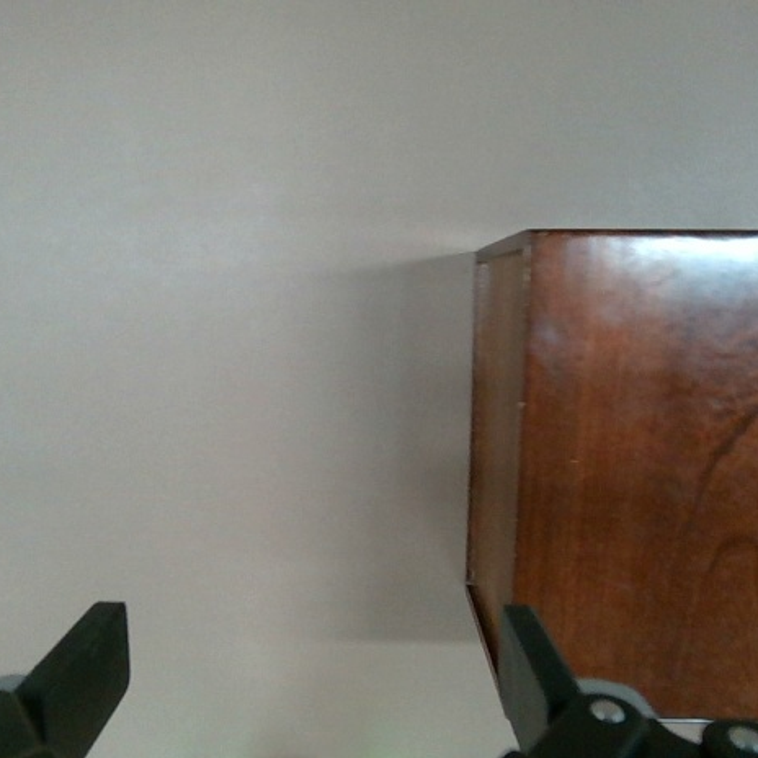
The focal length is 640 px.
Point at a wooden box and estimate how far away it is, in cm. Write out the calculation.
Pixel: (672, 401)
Edges: (668, 715), (671, 235)
Size in pixels = √((671 − 668)² + (715 − 235)²) = 480 px
Actual size ≈ 33.5 cm
Depth = focal length × actual size / size in pixels = 640 × 33.5 / 480 = 44.7 cm
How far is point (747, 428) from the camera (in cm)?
41.5
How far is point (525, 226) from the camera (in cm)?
60.5
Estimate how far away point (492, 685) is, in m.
0.68
